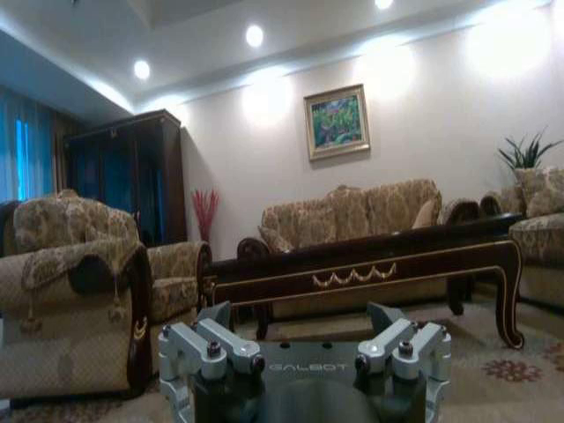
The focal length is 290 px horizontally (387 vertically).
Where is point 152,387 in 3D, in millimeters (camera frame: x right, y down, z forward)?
(-784, 758, 1670)

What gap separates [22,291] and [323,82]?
3370 millimetres

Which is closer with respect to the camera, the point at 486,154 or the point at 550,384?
the point at 550,384

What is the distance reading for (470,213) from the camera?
7.972 ft

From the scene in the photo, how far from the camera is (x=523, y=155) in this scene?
10.074 ft

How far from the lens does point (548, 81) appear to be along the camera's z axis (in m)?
3.25

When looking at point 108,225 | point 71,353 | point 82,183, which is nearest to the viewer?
point 71,353

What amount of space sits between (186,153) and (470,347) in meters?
3.69

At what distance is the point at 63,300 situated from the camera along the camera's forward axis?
60.83 inches

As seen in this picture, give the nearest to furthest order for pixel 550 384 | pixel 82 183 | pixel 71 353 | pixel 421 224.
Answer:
pixel 550 384, pixel 71 353, pixel 421 224, pixel 82 183

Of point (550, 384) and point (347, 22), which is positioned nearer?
point (550, 384)

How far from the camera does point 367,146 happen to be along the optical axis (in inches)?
141.18

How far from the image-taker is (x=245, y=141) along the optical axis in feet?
12.80

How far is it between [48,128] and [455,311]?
4975 millimetres

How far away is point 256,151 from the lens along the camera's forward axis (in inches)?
152.24

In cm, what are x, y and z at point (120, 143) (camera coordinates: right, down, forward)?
(-218.8, -72.5, 377.1)

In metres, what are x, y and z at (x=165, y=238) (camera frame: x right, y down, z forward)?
(-1.508, 0.211, 3.586)

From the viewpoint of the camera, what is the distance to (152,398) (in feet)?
4.98

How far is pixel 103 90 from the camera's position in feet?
12.01

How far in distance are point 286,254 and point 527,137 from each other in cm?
335.4

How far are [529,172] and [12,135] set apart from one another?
5.33 meters

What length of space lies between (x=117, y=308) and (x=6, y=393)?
878mm
